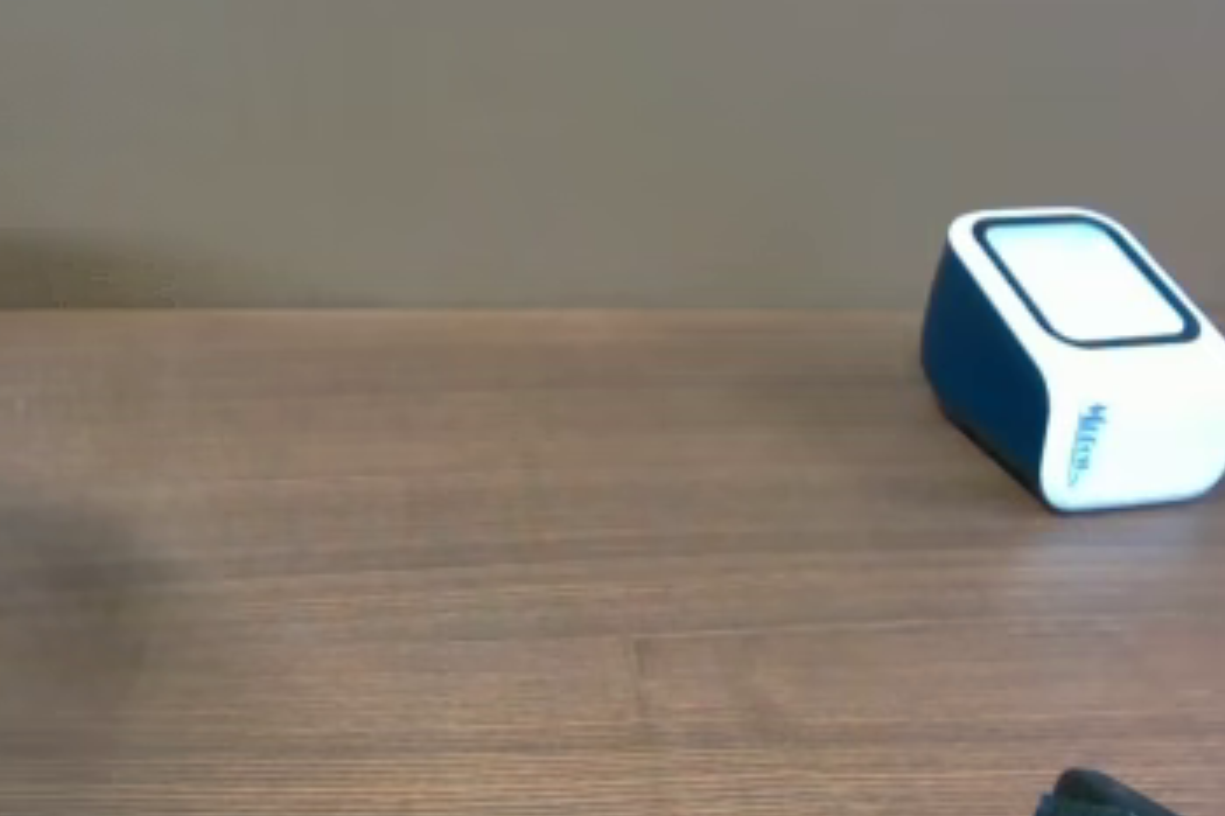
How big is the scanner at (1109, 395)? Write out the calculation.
Real span ≈ 14.9 cm
Edges: (945, 231), (1207, 493)
Span in the image = √((1207 − 945)² + (493 − 231)²) = 371 px
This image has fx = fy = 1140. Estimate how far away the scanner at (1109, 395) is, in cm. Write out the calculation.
Depth = focal length × real span / span in the image = 1140 × 14.9 / 371 = 45.8 cm
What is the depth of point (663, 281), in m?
0.629
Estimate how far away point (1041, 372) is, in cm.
43.9
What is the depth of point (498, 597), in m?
0.402
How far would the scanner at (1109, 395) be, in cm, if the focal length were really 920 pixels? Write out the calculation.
Depth = focal length × real span / span in the image = 920 × 14.9 / 371 = 36.9 cm
